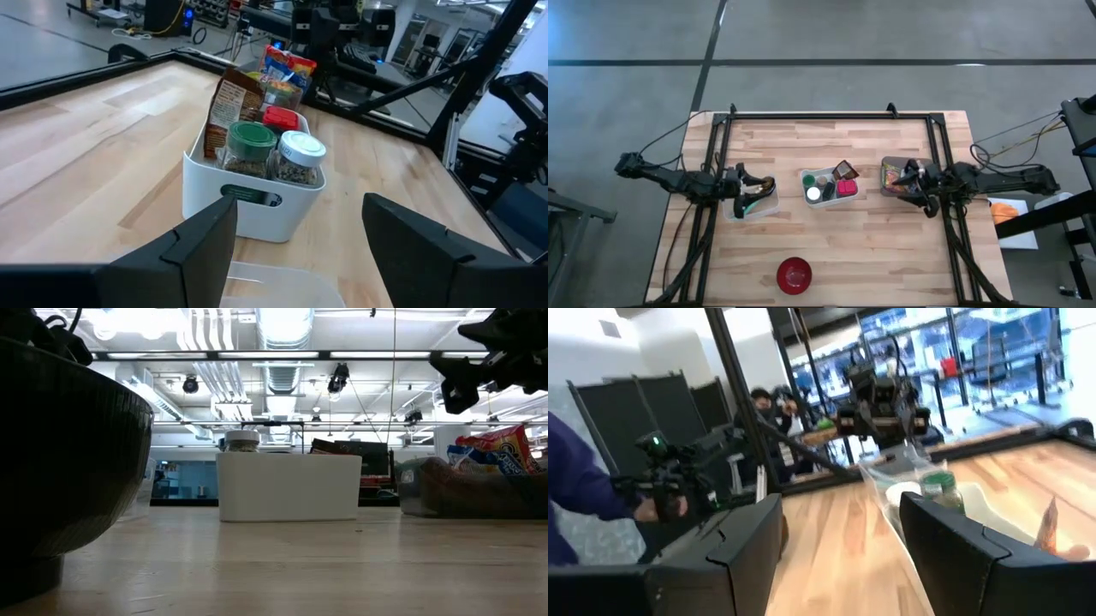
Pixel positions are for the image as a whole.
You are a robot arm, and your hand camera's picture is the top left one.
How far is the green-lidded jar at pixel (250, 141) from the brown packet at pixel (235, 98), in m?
Best guess: 0.160 metres.

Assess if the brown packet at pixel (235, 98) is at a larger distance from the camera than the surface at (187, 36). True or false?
False

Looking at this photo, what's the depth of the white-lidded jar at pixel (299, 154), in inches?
Estimated at 9.6 inches.

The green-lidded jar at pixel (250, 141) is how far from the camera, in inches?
Somewhere near 9.2 inches.

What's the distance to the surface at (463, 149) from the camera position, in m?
I'd say 0.730 metres.

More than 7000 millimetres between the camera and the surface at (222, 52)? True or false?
False

